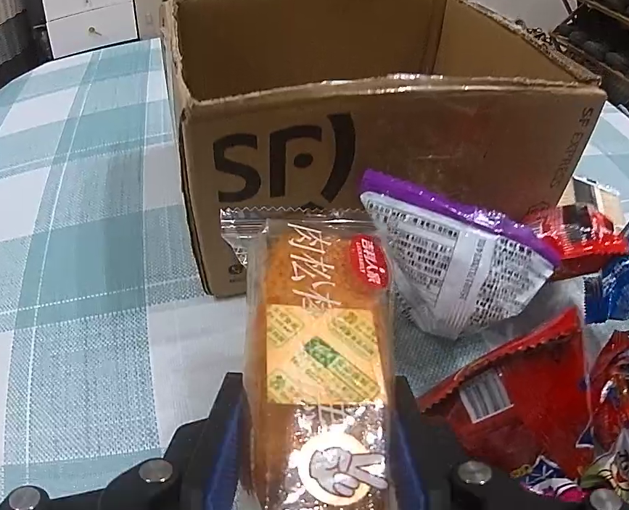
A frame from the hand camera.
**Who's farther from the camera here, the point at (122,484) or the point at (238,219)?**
point at (238,219)

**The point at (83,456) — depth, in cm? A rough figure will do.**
16

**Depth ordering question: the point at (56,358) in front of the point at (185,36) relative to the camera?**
yep

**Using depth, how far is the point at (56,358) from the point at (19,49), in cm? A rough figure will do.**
193

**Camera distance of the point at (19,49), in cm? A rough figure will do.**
145

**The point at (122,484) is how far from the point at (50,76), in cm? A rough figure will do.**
53

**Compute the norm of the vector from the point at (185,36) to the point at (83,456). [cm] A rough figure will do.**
24

